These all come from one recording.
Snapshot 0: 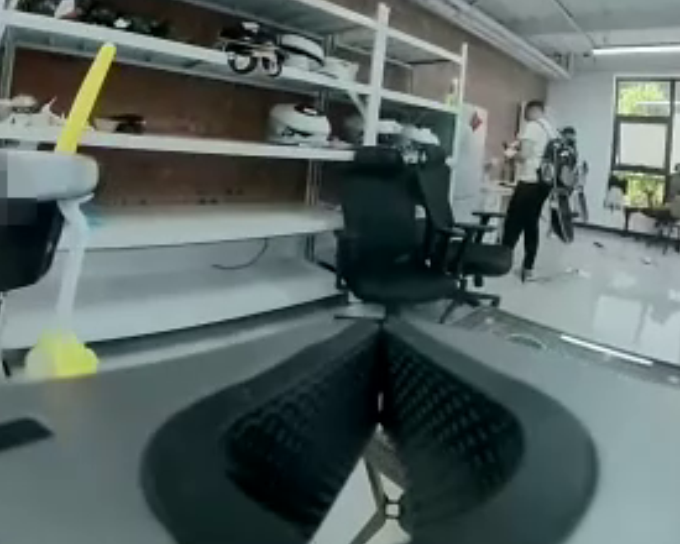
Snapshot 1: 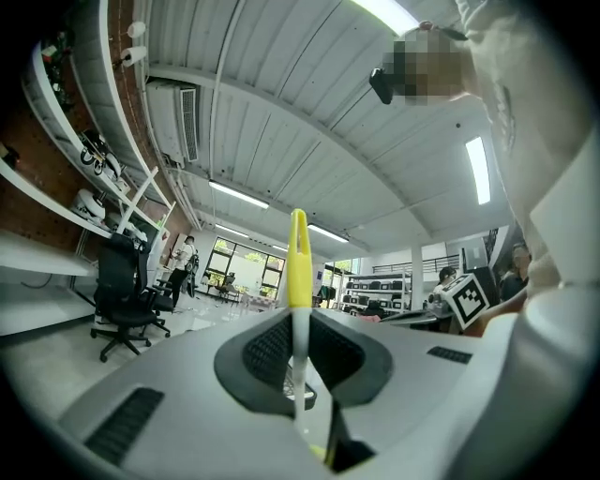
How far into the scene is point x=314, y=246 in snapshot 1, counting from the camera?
17.3 feet
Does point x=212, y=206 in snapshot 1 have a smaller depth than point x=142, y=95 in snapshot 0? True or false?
false
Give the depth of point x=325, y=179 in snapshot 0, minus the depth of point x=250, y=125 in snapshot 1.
4.0 feet
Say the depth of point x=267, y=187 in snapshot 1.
9.0 feet
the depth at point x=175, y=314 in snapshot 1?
6.7 feet
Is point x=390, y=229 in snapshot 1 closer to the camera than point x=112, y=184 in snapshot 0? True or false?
false
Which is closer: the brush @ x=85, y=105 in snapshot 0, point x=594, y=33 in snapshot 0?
the brush @ x=85, y=105 in snapshot 0
